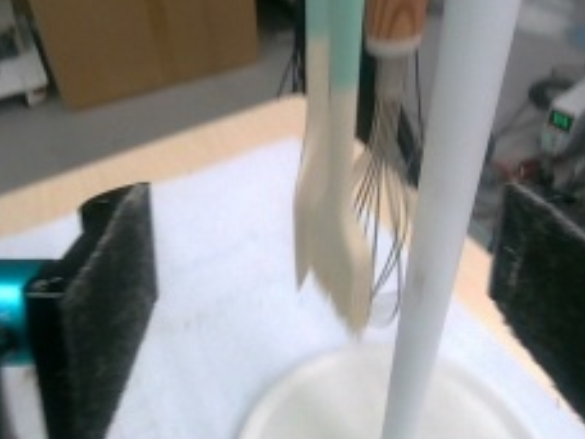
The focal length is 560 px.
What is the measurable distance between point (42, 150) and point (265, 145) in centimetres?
133.1

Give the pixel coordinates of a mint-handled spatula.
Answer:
(337, 150)

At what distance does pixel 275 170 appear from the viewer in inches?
24.27

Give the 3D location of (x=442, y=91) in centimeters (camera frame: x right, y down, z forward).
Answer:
(4.2, -3.6, 15.7)

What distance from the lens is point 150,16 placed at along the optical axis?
1825 mm

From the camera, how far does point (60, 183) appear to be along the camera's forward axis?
2.105ft

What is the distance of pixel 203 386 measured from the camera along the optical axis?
0.43 meters

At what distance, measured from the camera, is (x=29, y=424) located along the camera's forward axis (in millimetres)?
409

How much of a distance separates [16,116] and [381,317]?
70.82 inches

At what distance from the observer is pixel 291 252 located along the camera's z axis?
527mm

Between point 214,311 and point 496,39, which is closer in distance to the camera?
point 496,39

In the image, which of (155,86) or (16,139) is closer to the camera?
(16,139)

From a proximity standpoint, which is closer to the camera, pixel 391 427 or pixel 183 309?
pixel 391 427

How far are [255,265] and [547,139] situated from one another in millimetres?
1369

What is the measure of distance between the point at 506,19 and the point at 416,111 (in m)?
1.78

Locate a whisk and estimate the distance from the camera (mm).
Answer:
(391, 86), 200 mm

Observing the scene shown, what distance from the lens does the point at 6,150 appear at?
173.8 cm

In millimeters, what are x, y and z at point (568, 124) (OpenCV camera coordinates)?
(759, -263, 1560)

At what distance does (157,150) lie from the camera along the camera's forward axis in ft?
2.23
